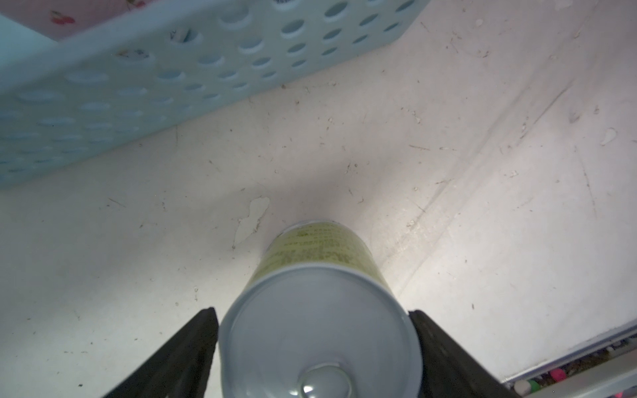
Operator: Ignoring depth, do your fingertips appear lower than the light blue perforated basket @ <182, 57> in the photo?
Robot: yes
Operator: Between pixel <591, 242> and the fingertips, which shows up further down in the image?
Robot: the fingertips
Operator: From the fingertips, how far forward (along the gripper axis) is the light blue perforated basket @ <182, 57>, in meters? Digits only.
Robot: 0.011
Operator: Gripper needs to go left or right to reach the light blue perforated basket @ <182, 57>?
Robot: left
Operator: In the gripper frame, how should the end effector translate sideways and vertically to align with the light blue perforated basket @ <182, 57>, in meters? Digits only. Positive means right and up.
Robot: -0.037, 0.092
